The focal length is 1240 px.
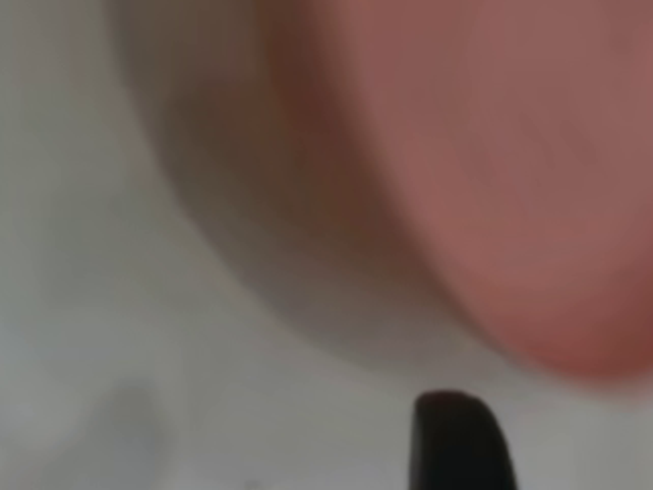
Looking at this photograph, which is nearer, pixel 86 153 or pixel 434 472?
pixel 434 472

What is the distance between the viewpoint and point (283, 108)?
0.299 metres

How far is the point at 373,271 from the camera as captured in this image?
0.308 metres

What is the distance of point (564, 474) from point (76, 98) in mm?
161

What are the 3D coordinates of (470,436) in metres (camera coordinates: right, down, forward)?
(0.013, 0.017, 0.114)

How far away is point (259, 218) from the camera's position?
29.2 centimetres

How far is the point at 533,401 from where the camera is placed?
0.330m

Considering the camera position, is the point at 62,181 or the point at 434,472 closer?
the point at 434,472

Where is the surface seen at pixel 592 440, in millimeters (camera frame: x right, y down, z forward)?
(70, 52, 339)

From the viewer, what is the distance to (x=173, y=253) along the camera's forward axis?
0.281 metres

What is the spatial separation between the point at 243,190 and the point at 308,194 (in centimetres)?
1.8

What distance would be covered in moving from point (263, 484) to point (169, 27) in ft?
0.353

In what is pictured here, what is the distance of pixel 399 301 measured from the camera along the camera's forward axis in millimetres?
311

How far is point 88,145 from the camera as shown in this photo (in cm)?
27.2

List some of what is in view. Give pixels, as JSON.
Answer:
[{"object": "pink plate", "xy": [548, 43]}]

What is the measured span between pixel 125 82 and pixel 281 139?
42mm

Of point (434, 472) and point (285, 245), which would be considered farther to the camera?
point (285, 245)

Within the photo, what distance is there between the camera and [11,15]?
0.266m
